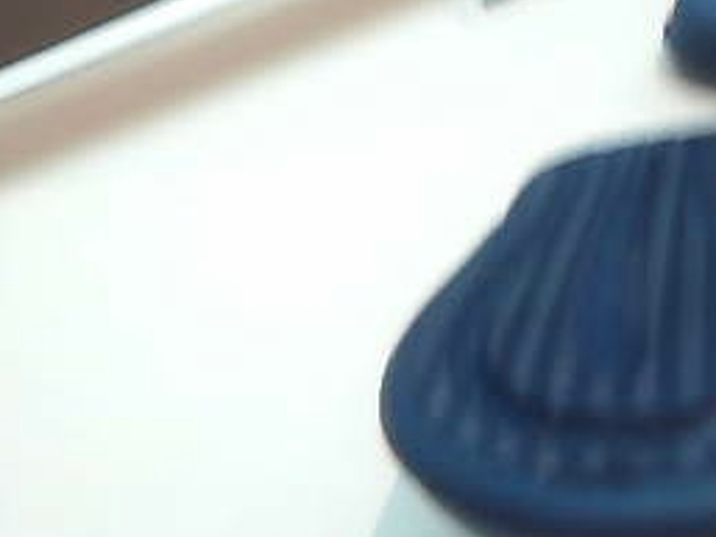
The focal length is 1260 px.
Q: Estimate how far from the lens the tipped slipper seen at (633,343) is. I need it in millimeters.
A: Its depth is about 290 mm.
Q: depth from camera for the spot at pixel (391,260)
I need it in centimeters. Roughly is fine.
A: Approximately 51 cm.
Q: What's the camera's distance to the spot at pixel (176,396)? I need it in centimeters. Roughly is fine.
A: The spot at pixel (176,396) sits about 48 cm away.
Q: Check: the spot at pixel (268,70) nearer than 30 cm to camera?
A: nope
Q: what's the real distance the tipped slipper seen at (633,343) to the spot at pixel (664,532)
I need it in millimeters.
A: It's about 59 mm.
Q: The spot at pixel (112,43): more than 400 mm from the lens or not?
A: yep
